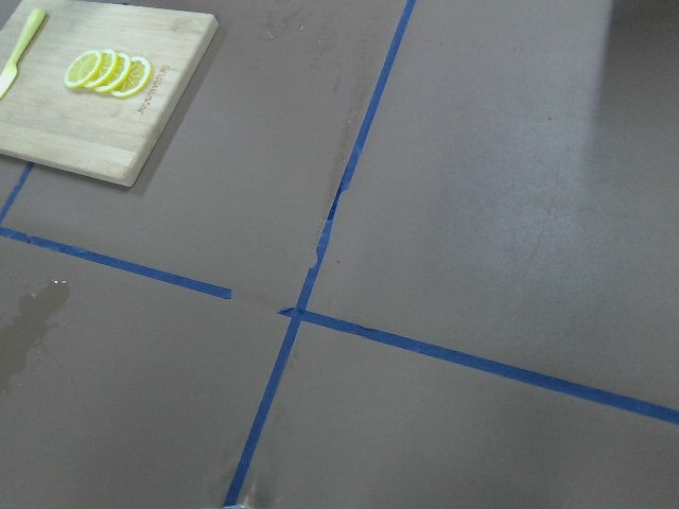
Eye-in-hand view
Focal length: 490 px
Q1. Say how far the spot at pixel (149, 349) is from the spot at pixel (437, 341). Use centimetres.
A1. Approximately 27.0 cm.

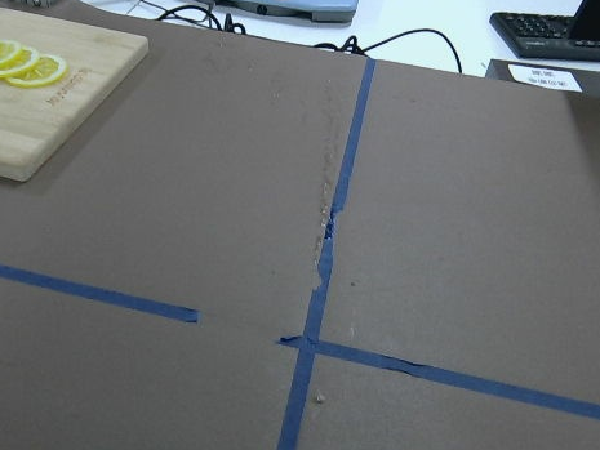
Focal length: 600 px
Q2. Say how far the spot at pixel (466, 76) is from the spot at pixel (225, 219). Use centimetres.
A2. Approximately 35.5 cm.

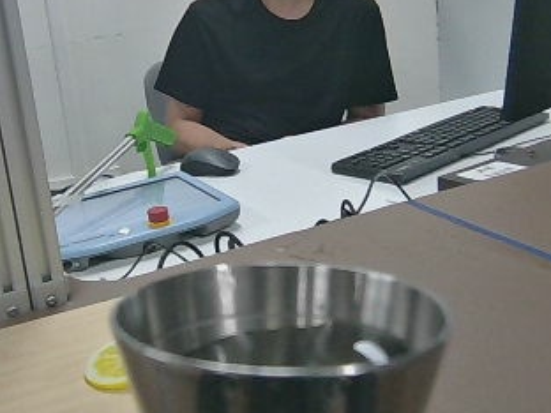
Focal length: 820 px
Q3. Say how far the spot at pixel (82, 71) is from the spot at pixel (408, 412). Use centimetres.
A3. Approximately 257.9 cm.

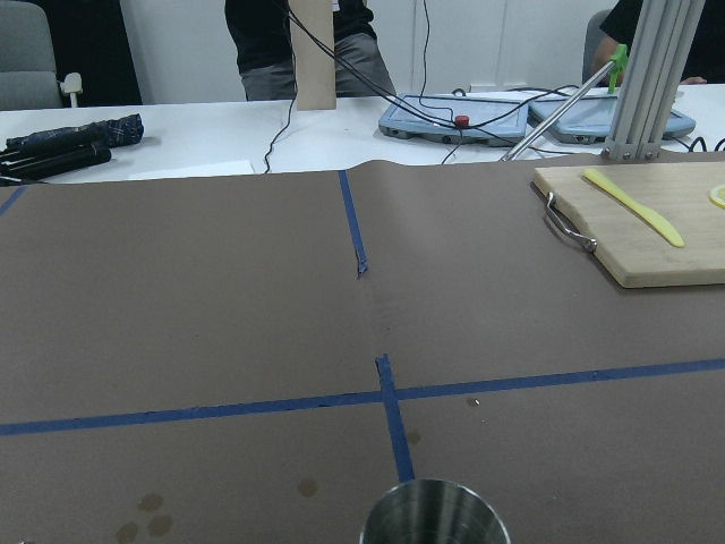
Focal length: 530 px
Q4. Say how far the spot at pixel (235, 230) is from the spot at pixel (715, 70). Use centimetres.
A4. Approximately 169.4 cm.

